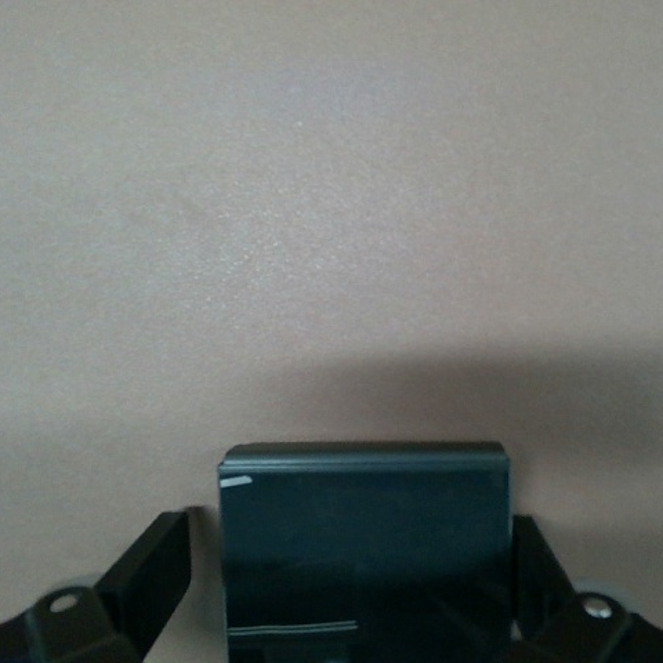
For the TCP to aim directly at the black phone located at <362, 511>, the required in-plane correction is 5 millimetres right and 21 millimetres up.
